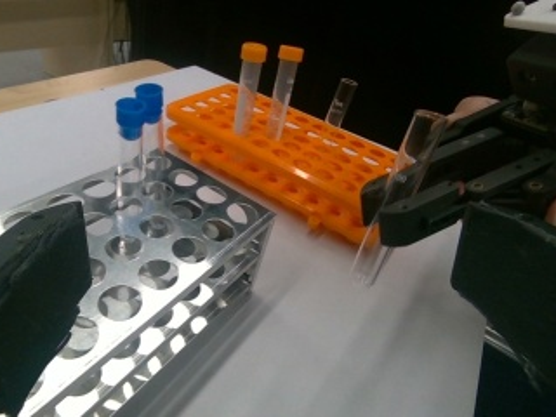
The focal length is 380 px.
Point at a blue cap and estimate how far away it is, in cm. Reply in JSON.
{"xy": [129, 108], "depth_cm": 20.6}
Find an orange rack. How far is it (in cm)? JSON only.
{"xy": [311, 169], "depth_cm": 33.6}
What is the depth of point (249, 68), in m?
0.32
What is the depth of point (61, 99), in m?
0.46
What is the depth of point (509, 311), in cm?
7.7
